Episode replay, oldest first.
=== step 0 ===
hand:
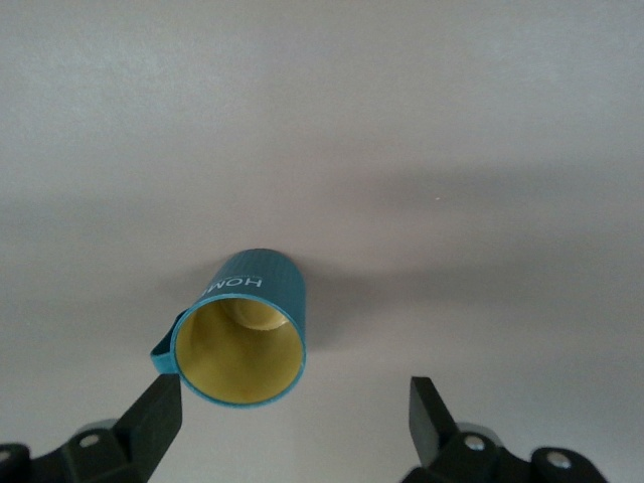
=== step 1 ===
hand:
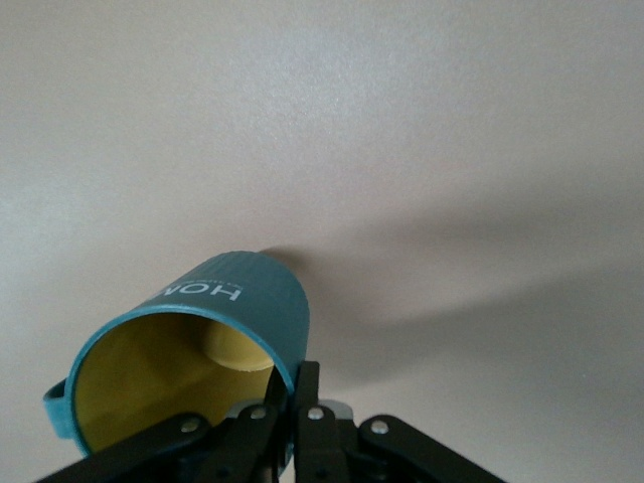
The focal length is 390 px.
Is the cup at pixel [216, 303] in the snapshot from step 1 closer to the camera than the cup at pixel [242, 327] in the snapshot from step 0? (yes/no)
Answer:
yes
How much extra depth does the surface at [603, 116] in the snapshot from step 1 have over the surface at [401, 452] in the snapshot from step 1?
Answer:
10.0 centimeters
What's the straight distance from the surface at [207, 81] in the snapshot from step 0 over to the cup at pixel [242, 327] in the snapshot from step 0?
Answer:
19.8 centimeters
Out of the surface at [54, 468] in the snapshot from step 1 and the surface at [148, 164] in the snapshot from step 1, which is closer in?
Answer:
the surface at [148, 164] in the snapshot from step 1
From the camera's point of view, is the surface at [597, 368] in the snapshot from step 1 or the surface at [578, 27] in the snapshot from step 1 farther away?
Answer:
the surface at [597, 368] in the snapshot from step 1
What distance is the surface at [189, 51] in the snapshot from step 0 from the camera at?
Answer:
27.4 centimeters
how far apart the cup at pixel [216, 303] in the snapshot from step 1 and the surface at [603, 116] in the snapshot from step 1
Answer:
21.0 centimeters
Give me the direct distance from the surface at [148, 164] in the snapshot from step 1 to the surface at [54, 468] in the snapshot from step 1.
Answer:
29.9 centimeters
